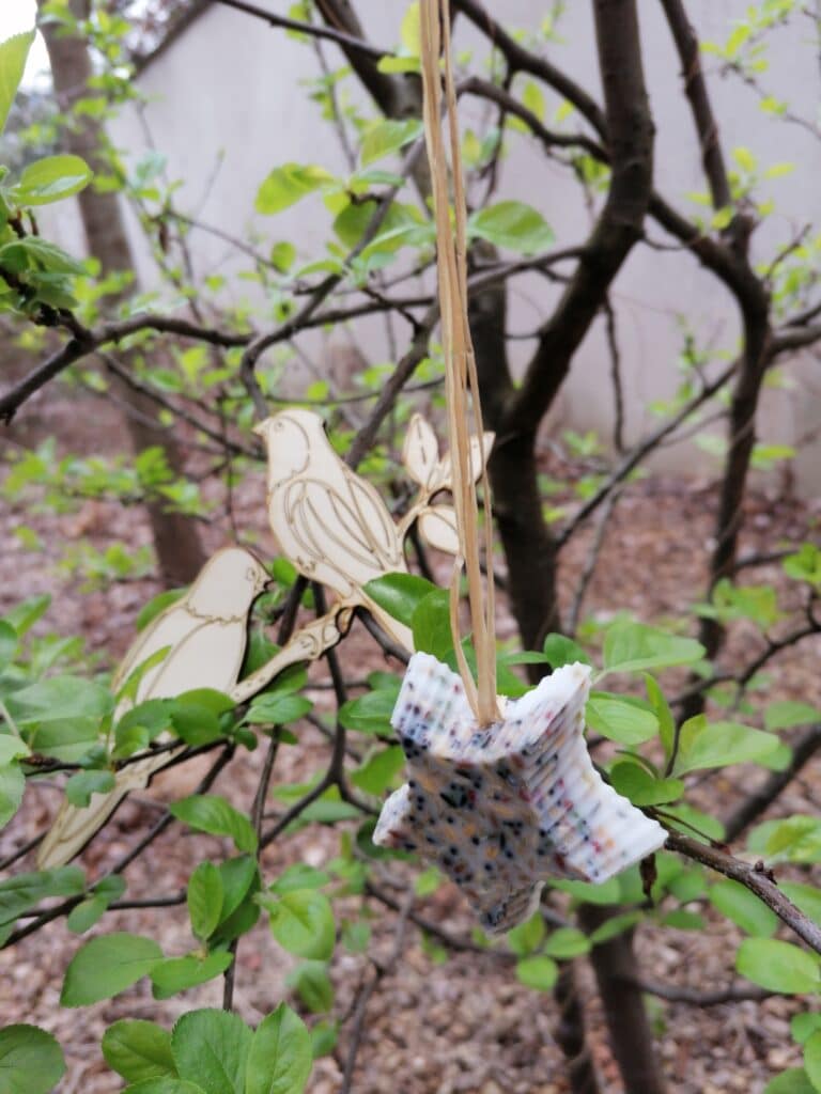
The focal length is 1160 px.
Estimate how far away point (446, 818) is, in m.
0.336
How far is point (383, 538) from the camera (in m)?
0.426
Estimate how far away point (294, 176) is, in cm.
54.5
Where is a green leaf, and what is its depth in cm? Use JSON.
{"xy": [721, 745], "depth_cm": 37.8}
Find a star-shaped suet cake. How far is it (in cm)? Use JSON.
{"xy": [507, 793], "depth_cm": 31.7}
